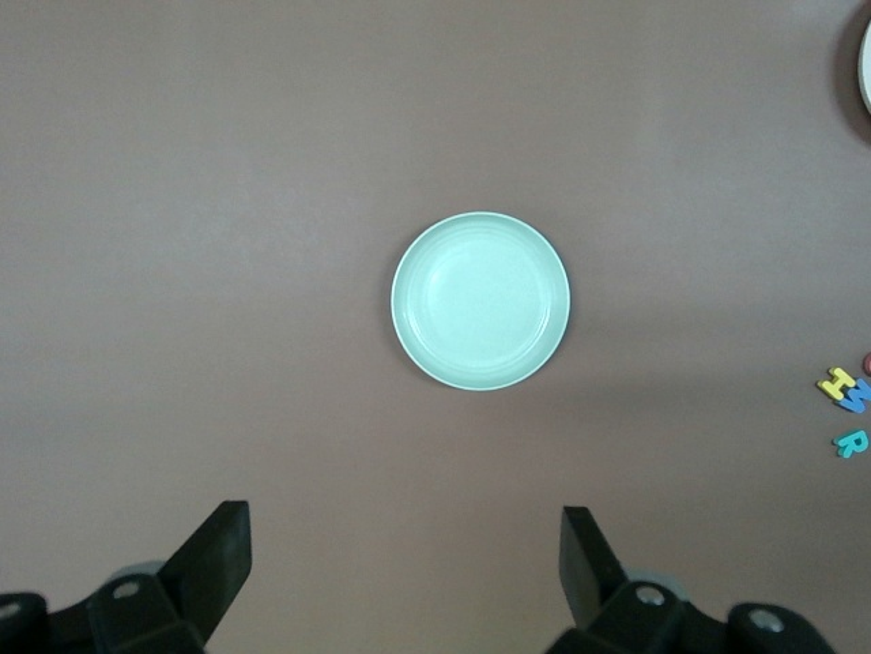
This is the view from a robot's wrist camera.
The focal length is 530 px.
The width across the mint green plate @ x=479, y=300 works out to 199 millimetres.
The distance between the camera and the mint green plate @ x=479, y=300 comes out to 610 millimetres.
